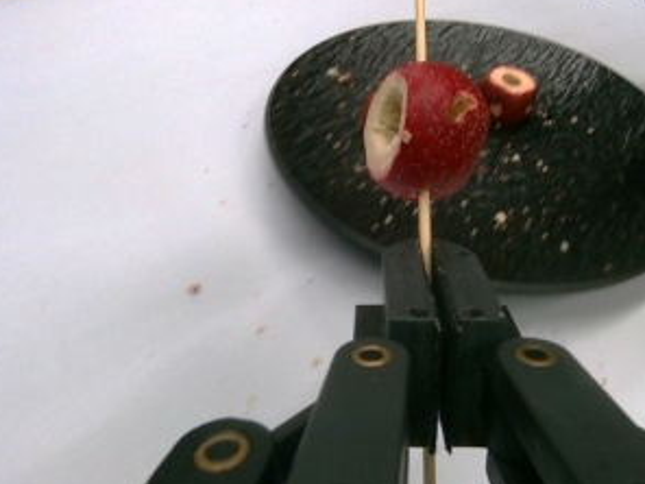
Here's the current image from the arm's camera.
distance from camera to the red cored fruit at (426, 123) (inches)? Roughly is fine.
Approx. 3 inches.
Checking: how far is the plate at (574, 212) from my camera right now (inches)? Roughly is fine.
Approx. 8 inches.
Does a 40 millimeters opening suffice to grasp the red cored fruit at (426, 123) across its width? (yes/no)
Yes.
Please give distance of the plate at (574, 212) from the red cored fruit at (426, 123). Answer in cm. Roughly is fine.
Approx. 15 centimeters.
